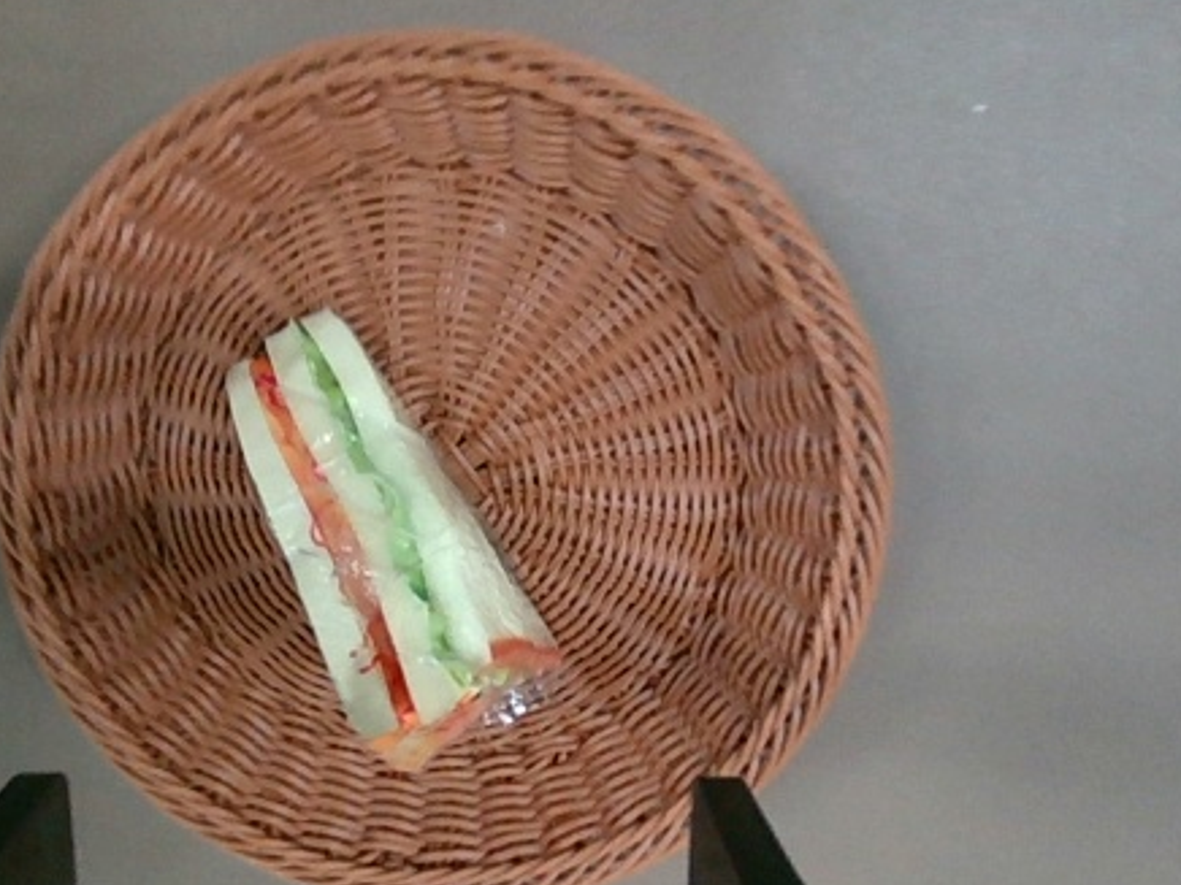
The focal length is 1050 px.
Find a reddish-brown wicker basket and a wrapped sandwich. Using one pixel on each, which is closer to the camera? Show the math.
Reddish-brown wicker basket: at (732, 307), depth ≈ 34.1 cm
Wrapped sandwich: at (377, 548), depth ≈ 30.1 cm
Compare the depths: 30.1 < 34.1
Closer: wrapped sandwich
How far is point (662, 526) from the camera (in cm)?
37.5
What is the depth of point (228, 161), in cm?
33.2
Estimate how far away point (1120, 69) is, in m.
0.344
